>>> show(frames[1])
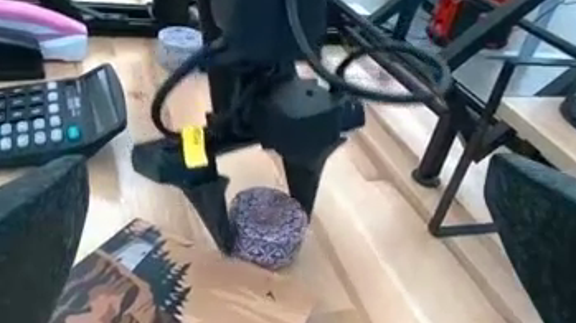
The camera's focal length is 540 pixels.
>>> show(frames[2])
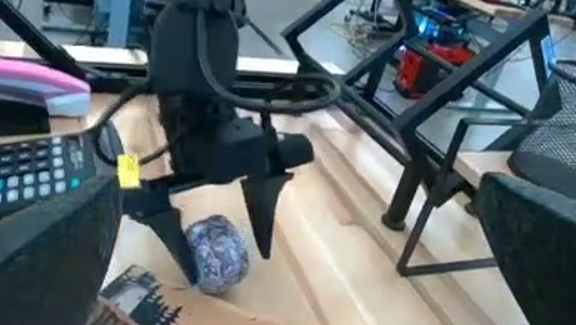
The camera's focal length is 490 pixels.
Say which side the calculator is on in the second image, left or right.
left
